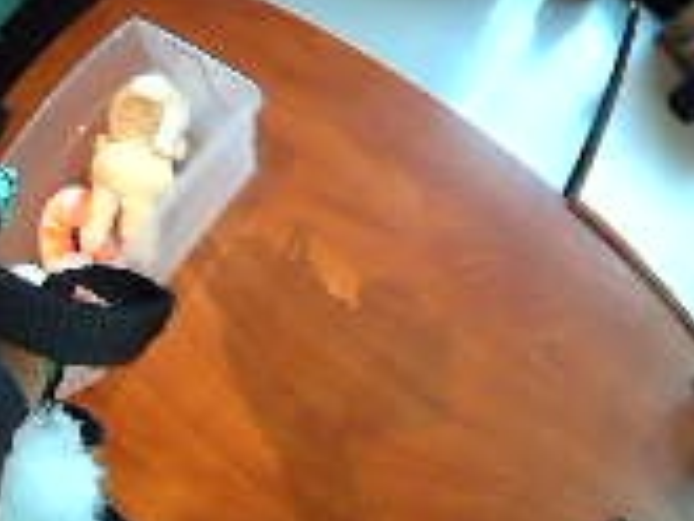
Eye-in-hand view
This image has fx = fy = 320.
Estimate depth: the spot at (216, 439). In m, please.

0.272 m

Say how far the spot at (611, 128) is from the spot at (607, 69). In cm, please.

16.5 cm

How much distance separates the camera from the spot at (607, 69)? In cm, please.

36.7 cm

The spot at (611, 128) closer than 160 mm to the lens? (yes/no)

No

